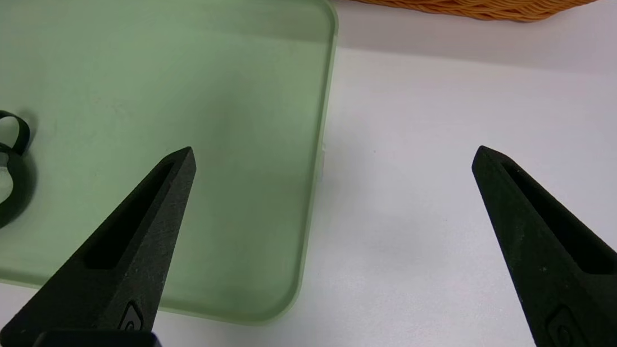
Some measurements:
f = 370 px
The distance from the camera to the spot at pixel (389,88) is 11.8 in.
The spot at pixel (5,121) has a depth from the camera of 11.8 in.
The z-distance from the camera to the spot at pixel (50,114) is 11.8 in.
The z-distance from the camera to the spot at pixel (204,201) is 11.1 in.
